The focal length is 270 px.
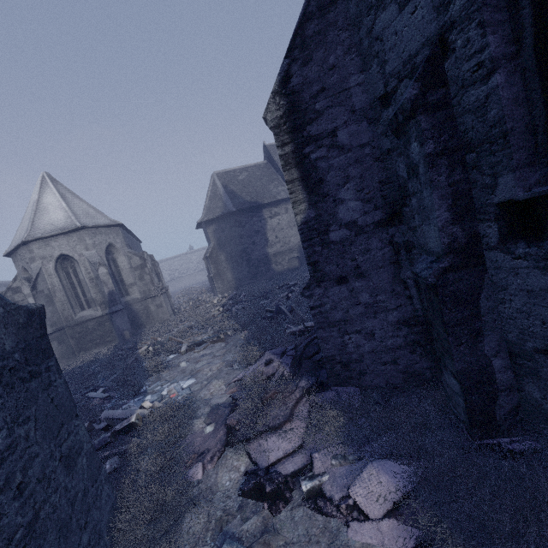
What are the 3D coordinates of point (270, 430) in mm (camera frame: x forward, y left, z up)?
(4324, 61, -2466)

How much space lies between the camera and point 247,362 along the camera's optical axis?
7395 mm

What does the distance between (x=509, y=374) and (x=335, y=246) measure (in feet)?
8.43

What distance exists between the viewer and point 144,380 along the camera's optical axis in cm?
898

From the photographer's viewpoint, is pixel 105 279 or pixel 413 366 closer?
pixel 413 366

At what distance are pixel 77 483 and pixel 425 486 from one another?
3.83m

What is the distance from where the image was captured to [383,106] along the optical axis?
3.50 m

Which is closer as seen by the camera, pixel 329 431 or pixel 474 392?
pixel 474 392

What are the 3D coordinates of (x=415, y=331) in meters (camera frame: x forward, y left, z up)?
(4.09, -2.12, -0.86)

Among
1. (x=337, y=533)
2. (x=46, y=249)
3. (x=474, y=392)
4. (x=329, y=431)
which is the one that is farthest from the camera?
(x=46, y=249)

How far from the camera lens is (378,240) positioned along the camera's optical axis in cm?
402

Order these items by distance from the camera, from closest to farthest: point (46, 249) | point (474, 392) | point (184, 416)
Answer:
point (474, 392) < point (184, 416) < point (46, 249)

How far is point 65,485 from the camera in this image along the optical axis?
297 centimetres

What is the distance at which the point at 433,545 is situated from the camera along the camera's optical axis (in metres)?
2.42

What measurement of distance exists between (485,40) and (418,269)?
7.27 ft

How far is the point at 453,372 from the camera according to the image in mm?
3252

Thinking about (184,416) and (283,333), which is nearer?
(184,416)

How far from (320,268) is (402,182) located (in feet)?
5.36

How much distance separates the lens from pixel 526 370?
294 cm

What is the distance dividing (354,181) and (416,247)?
127 cm

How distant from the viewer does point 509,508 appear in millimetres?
2328

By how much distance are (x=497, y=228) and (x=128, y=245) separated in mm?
21428

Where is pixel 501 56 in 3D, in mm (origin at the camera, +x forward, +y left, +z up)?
(2396, -1988, 1906)
